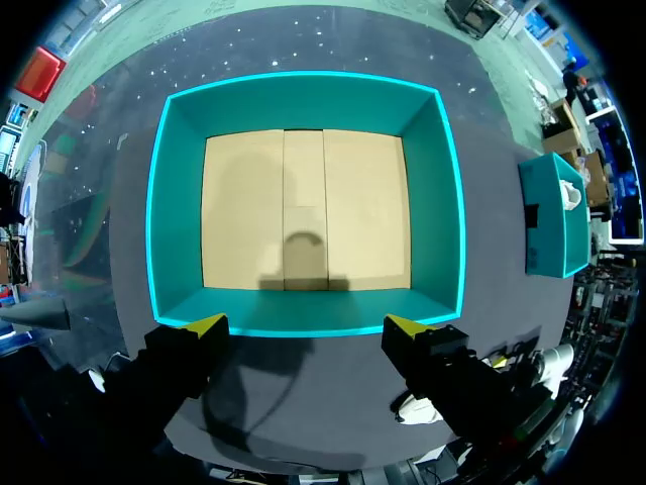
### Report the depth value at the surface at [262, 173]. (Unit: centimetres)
Roughly 33 centimetres.

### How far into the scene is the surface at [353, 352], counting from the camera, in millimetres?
Roughly 343 millimetres from the viewpoint.

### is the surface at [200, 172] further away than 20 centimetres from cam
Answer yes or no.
Yes

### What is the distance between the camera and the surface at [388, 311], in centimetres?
24 centimetres from the camera.

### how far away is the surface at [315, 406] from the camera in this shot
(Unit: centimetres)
I'd say 34 centimetres.

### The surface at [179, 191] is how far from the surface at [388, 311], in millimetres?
About 322 millimetres.

